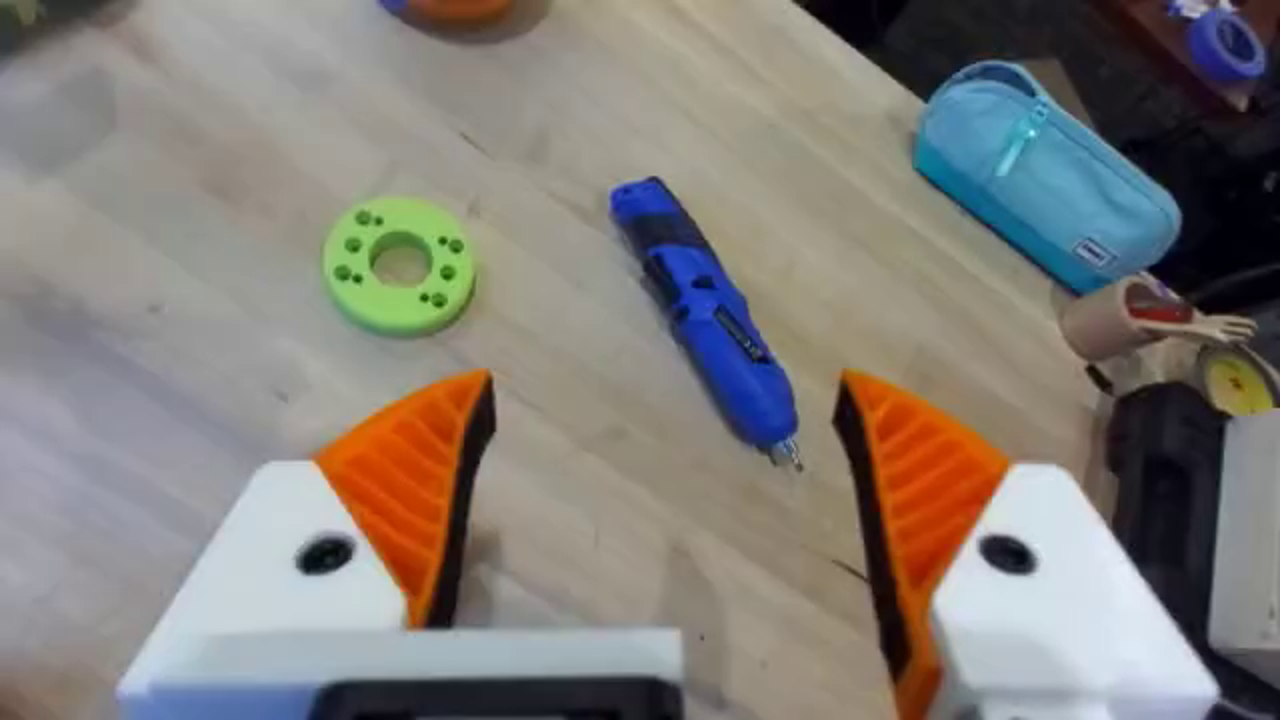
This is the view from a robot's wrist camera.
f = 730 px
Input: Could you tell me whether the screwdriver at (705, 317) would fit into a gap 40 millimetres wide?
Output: No
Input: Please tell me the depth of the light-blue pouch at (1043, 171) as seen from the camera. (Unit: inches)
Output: Depth: 23.8 inches.
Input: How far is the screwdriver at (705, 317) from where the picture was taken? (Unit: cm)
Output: Depth: 47.5 centimetres.
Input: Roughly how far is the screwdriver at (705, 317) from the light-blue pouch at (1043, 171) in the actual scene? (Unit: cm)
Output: Around 34.1 centimetres.
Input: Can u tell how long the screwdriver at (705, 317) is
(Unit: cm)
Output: It's about 23.0 centimetres long.
